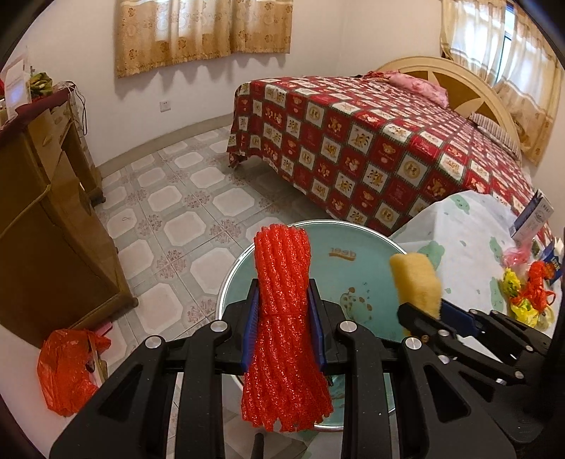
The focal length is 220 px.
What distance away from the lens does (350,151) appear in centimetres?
67.2

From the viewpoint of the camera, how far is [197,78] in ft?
4.285

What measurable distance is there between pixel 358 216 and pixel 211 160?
106.6 centimetres

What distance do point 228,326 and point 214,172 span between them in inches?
53.02

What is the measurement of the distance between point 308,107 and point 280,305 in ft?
2.546

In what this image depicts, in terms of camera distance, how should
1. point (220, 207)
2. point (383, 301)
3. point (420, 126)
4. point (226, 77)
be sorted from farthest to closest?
point (226, 77), point (220, 207), point (420, 126), point (383, 301)

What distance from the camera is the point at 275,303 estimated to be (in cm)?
10.2

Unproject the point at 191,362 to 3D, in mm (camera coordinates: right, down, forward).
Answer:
(-29, 41, 55)

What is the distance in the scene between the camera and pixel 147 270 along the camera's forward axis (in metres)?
0.815

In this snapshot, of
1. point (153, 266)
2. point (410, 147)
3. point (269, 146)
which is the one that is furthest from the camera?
point (269, 146)

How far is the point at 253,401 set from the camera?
0.072m

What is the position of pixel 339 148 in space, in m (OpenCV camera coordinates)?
(0.197, -0.288, 0.698)

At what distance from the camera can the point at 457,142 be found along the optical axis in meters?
0.564

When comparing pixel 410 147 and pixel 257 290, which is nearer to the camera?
pixel 257 290

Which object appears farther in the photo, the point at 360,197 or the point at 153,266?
the point at 153,266

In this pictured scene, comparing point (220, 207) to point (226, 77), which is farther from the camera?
point (226, 77)

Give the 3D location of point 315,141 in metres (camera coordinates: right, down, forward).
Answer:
(0.122, -0.339, 0.763)

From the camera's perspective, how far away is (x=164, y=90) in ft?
3.908

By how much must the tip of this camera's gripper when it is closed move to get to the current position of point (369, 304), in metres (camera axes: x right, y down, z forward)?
(0.131, 0.074, 0.166)

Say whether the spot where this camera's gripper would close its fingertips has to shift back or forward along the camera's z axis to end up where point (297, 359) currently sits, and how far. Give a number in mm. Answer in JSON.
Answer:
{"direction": "back", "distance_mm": 45}

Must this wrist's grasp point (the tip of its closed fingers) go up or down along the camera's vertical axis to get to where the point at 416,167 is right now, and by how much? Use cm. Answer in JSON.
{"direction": "up", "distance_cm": 22.1}

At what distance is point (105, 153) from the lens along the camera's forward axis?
1.145m

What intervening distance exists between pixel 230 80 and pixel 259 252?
1.980 metres

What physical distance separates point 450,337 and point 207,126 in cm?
201.9

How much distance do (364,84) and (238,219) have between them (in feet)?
3.968

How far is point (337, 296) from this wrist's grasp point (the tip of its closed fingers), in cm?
24.2

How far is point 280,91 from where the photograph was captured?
0.745m
